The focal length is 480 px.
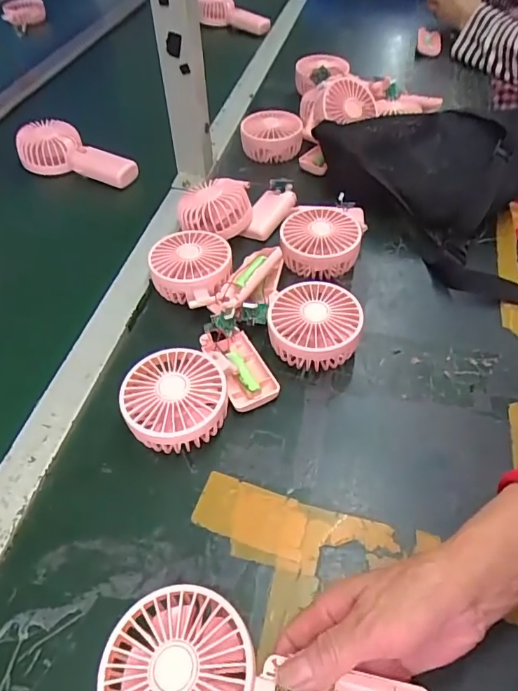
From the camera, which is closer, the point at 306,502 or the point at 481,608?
the point at 481,608

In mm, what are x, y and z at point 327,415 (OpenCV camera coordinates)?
(61, 62, 425)

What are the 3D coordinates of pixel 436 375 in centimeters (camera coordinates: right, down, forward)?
(16.6, 2.8, 44.9)

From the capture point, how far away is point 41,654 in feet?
1.038

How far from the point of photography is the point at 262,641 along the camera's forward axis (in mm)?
321

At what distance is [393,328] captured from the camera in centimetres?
48.4

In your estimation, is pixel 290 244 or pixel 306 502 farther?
pixel 290 244

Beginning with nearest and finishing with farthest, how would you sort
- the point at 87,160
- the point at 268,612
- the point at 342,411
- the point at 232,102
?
the point at 268,612, the point at 342,411, the point at 87,160, the point at 232,102

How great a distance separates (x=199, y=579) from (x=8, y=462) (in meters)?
0.185

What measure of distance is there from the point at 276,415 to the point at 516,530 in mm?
202

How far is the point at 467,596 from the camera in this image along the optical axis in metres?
0.266

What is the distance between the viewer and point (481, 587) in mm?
269

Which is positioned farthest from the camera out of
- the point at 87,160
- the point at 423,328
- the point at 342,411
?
the point at 87,160

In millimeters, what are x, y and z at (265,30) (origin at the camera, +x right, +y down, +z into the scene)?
(14, -677, 1032)

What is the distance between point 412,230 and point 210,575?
0.438 metres

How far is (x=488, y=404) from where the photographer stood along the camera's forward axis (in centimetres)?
42.3

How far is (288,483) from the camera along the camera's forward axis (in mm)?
388

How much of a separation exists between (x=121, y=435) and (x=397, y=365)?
261 millimetres

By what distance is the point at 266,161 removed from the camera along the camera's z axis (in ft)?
2.271

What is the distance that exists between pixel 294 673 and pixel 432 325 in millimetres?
341

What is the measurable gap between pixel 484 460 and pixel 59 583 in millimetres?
339

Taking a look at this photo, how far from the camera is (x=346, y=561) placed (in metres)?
0.349

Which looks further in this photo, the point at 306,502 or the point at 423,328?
the point at 423,328
